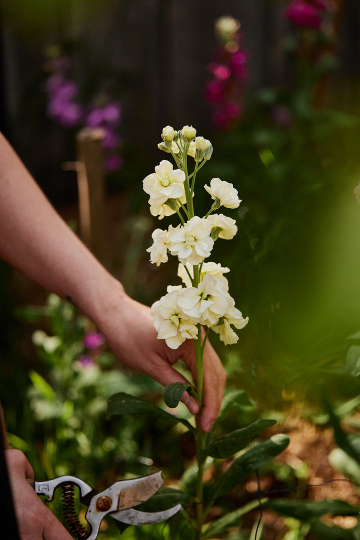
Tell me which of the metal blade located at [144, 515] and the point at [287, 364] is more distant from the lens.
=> That would be the point at [287, 364].
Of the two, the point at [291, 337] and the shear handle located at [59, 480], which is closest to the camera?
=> I'd say the shear handle located at [59, 480].
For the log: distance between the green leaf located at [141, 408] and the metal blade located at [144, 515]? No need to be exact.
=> About 10 cm apart.
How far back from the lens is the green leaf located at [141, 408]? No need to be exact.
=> That's 74 cm.
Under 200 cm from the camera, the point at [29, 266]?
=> Yes
